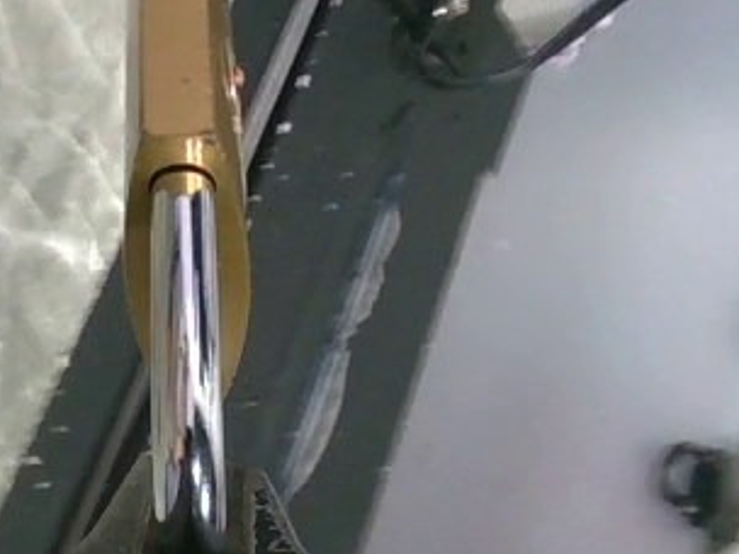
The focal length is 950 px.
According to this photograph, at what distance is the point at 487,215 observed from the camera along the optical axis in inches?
17.62

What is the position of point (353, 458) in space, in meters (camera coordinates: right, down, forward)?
(-0.006, 0.071, 0.371)

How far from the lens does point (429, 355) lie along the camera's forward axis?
1.350 feet

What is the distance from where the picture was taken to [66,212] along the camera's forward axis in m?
0.28

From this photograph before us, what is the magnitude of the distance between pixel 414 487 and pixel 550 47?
0.23 meters

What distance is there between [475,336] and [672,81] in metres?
0.26

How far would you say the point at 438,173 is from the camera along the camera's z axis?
1.372ft

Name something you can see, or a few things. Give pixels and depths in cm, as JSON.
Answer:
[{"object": "padlock", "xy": [181, 76], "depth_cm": 11.6}]

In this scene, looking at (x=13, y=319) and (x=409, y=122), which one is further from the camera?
(x=409, y=122)

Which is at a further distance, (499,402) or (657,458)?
(657,458)

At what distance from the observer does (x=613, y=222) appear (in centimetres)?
54.8

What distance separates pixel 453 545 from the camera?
0.43 m

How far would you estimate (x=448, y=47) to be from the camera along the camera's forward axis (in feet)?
1.38

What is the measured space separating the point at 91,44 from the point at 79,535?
15.0 cm

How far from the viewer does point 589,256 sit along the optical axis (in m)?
0.53

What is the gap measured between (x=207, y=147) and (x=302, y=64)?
25.5 centimetres

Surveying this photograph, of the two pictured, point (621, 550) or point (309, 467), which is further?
point (621, 550)

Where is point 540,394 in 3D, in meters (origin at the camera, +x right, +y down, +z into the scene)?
(0.085, 0.060, 0.486)
